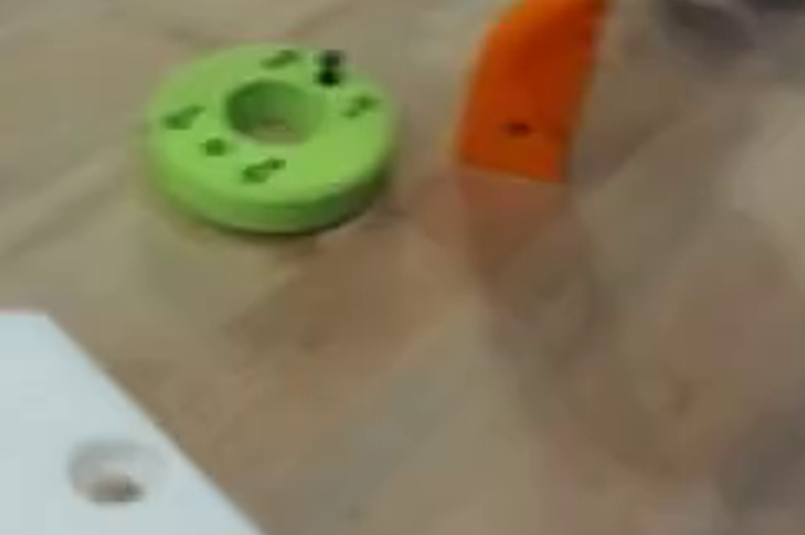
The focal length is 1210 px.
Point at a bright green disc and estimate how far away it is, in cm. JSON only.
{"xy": [267, 121], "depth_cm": 45.7}
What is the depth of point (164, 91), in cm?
44.1
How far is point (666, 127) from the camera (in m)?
0.476
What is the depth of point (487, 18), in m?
0.525
